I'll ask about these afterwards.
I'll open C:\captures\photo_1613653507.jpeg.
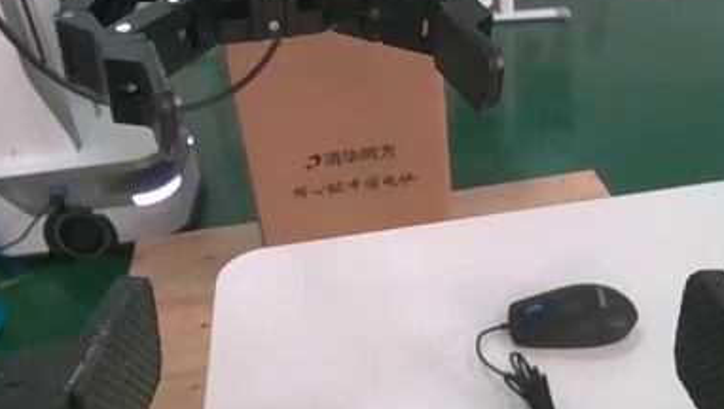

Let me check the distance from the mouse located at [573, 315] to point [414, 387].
0.143 m

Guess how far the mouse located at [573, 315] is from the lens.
0.661 m

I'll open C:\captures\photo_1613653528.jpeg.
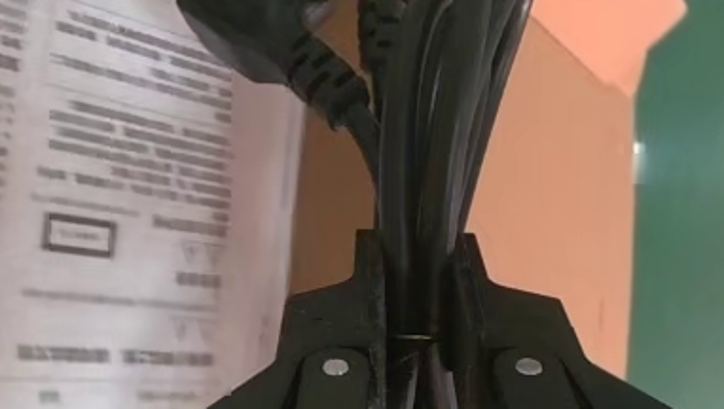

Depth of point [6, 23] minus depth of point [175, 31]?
-0.034 m

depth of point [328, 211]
0.250 m

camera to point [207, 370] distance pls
0.250 m

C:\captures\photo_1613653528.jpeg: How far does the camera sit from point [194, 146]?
0.247 m

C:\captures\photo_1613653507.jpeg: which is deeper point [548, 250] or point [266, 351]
point [548, 250]

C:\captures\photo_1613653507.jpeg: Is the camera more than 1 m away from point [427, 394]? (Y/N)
N

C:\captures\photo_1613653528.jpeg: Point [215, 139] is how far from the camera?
0.252 m

